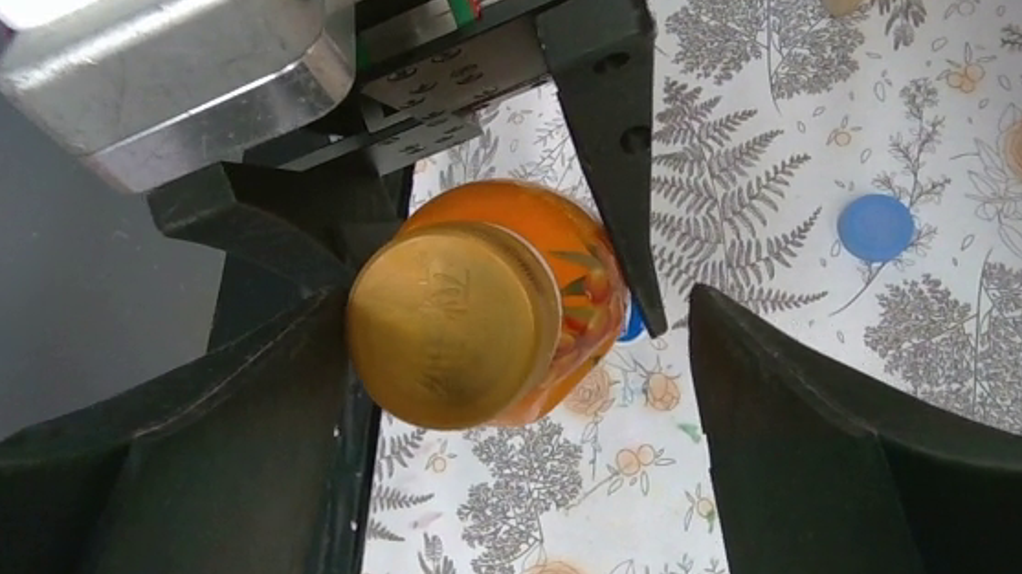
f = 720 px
Which is farther away in this picture, the short orange bottle at [481, 314] or the blue cap at [877, 226]? Answer in a sentence. -> I think the blue cap.
